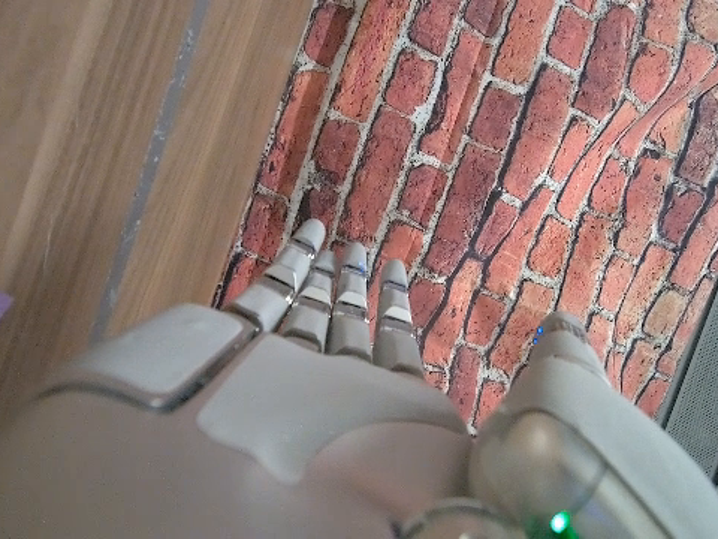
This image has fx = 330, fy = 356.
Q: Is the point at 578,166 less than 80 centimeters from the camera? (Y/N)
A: Y
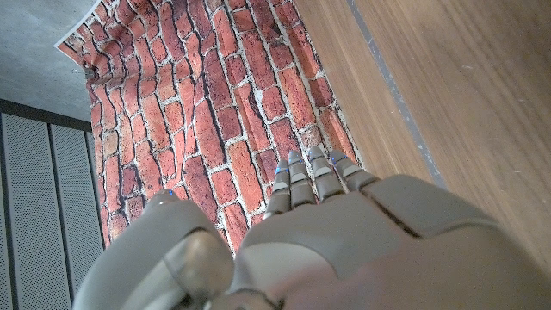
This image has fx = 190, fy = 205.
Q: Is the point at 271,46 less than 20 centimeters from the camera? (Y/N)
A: N
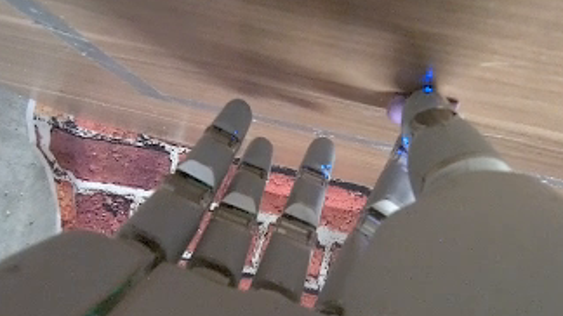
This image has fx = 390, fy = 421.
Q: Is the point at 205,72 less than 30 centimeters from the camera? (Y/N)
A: Y
